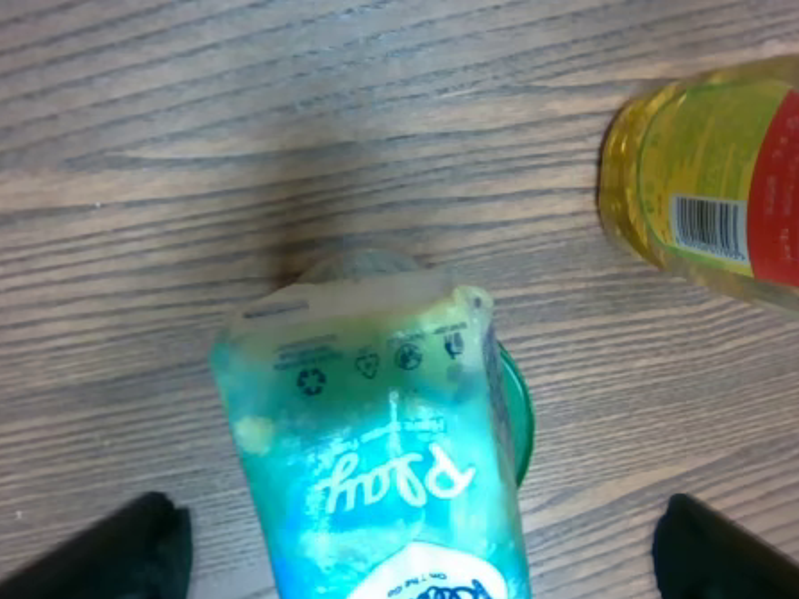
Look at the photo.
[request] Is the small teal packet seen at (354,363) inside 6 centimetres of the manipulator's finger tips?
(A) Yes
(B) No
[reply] A
